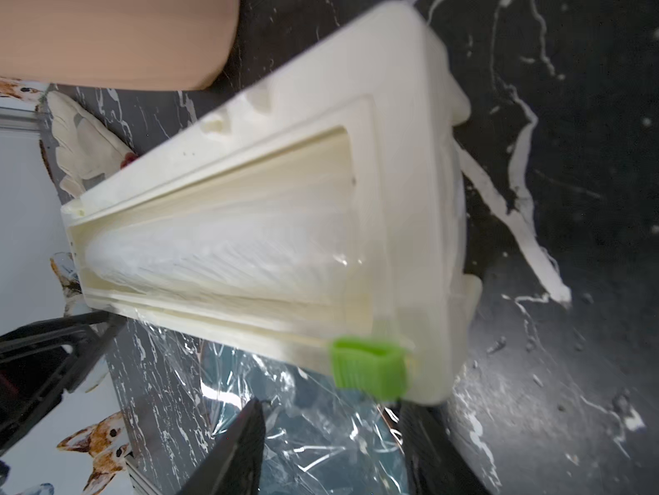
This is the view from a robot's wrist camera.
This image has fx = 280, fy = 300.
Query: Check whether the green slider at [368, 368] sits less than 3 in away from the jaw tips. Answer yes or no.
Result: Yes.
